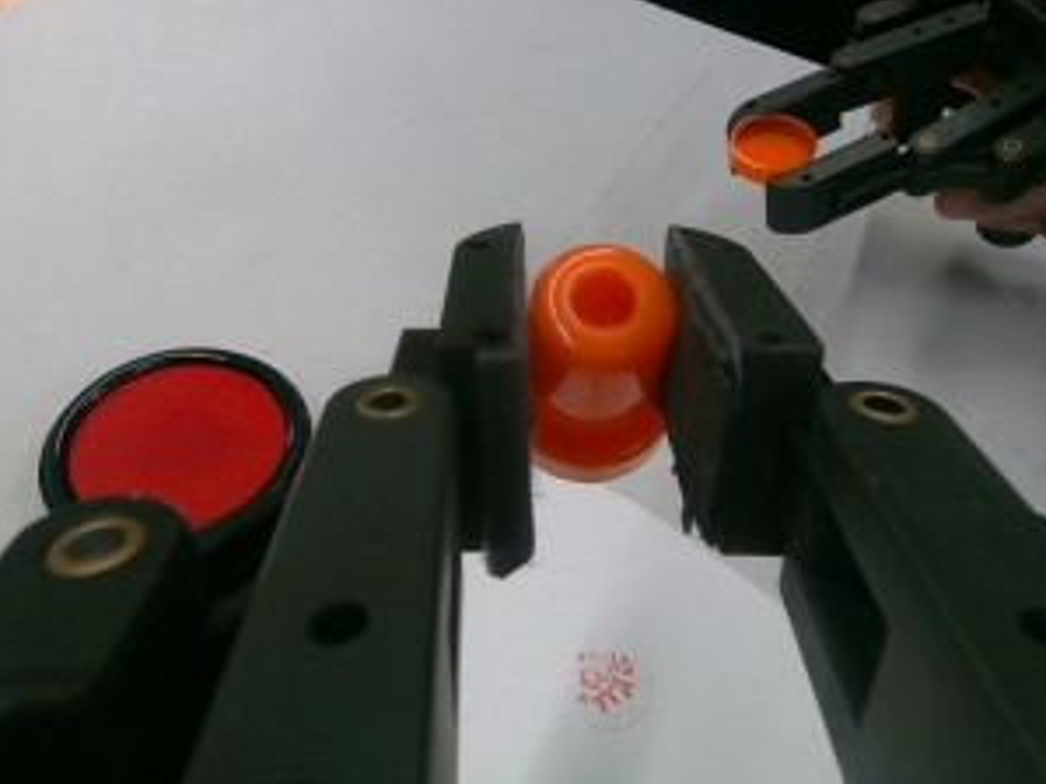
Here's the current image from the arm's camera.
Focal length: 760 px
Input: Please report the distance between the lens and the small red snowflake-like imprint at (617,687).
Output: 19.4 centimeters.
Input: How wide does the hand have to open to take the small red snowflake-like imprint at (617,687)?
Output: 1.9 centimeters.
